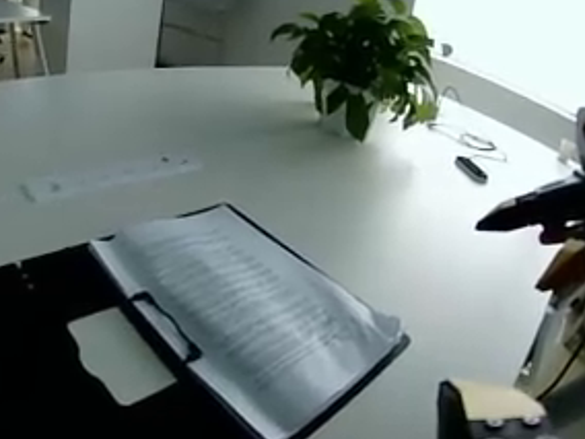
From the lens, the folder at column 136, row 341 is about 0.362 m away.
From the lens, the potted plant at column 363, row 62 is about 0.881 m away.
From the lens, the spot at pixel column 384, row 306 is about 0.505 m away.
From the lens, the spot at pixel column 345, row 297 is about 0.476 m away.
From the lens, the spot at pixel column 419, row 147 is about 1.106 m away.
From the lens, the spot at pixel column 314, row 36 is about 0.939 m away.
